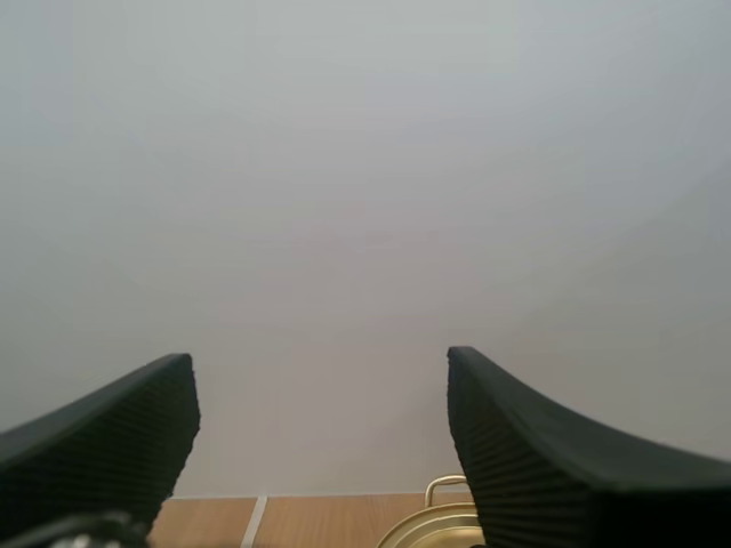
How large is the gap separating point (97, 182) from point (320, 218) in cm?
24.0

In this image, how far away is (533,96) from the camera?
44.2 centimetres

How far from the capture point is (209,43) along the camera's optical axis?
0.439 m

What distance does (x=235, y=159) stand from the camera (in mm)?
459

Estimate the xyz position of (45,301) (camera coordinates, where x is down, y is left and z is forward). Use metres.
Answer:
(0.033, 0.369, 0.493)

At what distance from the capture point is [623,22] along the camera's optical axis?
42.9cm

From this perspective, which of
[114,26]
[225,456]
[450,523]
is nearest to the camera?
[450,523]

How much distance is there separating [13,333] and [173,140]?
293 mm

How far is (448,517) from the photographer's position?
15.03 inches

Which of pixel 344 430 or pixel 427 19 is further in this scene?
pixel 344 430

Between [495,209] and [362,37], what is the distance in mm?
218

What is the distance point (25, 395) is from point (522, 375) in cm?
57.5

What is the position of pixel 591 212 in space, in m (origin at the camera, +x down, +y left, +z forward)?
(-0.063, -0.227, 0.462)

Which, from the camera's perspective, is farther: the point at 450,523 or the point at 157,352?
the point at 157,352

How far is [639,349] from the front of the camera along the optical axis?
1.596 feet

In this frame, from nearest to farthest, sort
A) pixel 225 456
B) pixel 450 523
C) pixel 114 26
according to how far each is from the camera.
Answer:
pixel 450 523 < pixel 114 26 < pixel 225 456

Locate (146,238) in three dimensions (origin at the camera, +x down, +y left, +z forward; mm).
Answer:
(-38, 245, 477)

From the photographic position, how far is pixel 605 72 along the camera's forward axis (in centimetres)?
43.7

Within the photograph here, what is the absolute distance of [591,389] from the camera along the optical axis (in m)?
0.496

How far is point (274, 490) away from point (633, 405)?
42.7cm

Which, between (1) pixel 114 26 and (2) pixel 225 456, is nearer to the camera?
(1) pixel 114 26

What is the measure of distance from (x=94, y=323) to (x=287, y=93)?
33.4 cm

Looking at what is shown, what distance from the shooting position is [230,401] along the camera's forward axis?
0.510 m
